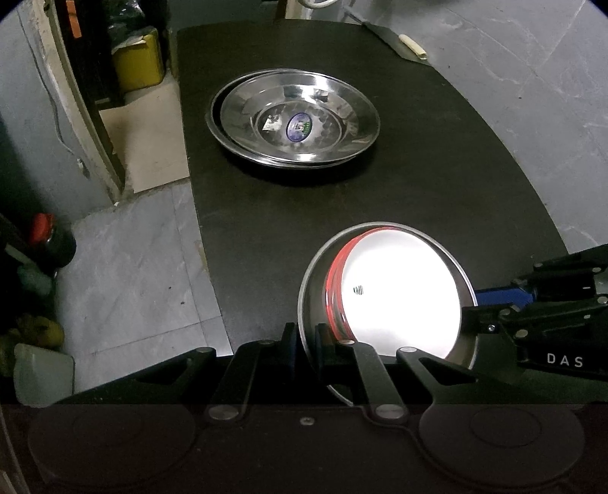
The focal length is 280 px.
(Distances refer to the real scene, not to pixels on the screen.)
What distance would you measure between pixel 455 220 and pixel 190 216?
98.4cm

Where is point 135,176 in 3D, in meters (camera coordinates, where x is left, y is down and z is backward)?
(0.758, -0.372, -1.044)

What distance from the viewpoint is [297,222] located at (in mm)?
235

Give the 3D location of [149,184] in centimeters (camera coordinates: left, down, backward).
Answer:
(66.8, -32.1, -103.9)

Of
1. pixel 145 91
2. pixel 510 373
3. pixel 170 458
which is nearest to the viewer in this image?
pixel 170 458

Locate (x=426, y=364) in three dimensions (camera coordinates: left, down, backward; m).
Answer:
(-0.038, 0.033, -0.081)

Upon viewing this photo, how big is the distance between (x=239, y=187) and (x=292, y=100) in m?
0.13

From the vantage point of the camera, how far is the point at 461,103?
39.6cm

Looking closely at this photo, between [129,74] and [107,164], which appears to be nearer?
[107,164]

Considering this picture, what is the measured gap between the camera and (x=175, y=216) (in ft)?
3.35

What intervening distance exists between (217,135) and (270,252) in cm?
11.3

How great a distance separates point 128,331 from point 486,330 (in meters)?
1.01

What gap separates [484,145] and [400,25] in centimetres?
38.0

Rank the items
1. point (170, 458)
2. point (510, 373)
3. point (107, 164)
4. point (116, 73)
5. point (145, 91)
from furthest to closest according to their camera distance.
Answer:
point (145, 91)
point (116, 73)
point (107, 164)
point (510, 373)
point (170, 458)

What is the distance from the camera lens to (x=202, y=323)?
883 mm

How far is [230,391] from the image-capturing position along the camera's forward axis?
0.216ft

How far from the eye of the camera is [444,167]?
0.991ft

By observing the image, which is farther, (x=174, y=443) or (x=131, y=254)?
(x=131, y=254)

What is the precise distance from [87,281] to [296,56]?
3.414 feet

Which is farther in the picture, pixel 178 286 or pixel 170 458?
pixel 178 286

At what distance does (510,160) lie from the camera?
1.168ft

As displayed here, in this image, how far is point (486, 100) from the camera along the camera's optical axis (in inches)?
14.58

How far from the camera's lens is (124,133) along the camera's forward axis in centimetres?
113.0
